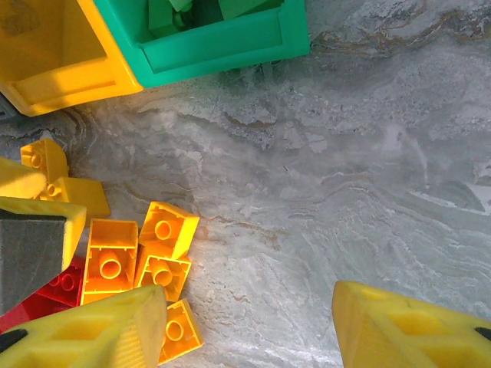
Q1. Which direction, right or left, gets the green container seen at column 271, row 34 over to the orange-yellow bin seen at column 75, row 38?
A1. Left.

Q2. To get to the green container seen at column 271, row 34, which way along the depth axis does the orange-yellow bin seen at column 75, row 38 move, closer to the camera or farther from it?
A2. Closer.

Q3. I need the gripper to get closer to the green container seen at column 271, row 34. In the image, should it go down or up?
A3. Up.

